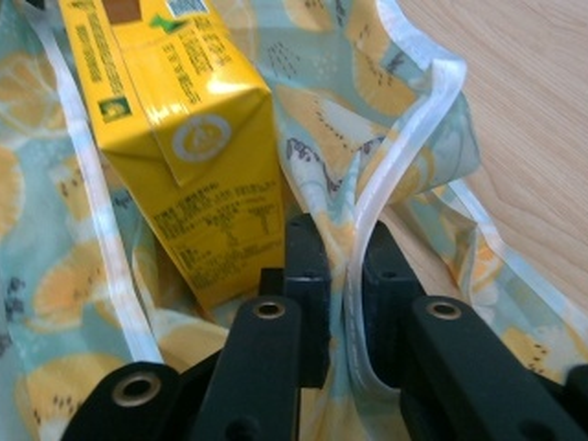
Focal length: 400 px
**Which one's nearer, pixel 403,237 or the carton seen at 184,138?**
Looks like the carton seen at 184,138.

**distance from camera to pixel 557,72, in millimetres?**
249 millimetres, roughly.

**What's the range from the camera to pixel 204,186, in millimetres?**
110 millimetres or so.

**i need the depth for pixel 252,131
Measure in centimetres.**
It's 10.0 centimetres away.

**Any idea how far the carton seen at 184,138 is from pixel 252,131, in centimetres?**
Roughly 1.7 centimetres in a straight line.

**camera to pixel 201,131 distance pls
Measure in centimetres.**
Somewhere near 9.3 centimetres.

